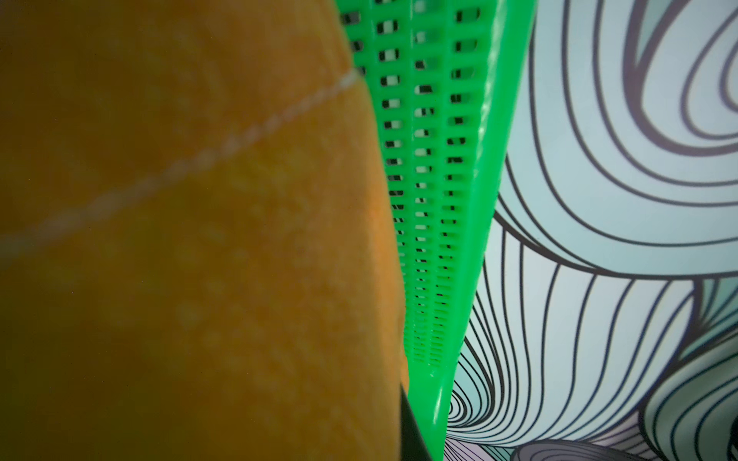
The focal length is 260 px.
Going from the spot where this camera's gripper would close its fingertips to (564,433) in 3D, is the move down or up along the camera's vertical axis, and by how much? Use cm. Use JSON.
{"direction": "down", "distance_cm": 11.3}

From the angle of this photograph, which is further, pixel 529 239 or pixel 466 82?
pixel 529 239

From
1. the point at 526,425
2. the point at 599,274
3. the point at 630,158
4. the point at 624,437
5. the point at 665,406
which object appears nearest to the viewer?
the point at 630,158

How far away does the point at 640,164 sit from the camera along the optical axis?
0.12 metres

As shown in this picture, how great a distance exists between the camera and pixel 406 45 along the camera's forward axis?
0.09 meters

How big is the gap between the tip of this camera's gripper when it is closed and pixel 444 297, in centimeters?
8.0

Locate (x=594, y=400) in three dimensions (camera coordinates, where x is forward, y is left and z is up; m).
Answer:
(0.195, -0.173, -0.119)

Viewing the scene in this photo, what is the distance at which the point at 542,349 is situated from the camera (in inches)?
7.38

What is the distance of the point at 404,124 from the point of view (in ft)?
0.34

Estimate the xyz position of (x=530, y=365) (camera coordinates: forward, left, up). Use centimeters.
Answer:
(19.9, -12.8, -9.6)

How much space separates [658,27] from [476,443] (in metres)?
0.35

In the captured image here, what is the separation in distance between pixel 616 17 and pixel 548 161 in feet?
0.17

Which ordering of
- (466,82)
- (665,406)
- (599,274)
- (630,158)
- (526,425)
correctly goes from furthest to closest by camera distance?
(526,425) > (665,406) > (599,274) > (630,158) > (466,82)

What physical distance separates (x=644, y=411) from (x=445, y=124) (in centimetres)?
24.6

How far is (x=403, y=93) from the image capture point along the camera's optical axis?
0.319 feet

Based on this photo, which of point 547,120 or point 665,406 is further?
point 665,406

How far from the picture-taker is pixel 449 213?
0.13 meters

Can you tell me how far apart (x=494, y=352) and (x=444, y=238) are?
0.410 feet

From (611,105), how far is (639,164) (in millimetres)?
31

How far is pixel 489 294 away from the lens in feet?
0.58

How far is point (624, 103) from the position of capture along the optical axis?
0.11m

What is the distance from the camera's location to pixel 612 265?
14.4cm

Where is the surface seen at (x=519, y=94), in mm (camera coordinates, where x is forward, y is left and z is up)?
(115, -69, 58)

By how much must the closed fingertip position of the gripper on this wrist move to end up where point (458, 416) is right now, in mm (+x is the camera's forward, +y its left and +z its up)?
(175, -98, -130)

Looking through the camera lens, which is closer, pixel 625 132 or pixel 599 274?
pixel 625 132

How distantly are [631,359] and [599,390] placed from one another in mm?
37
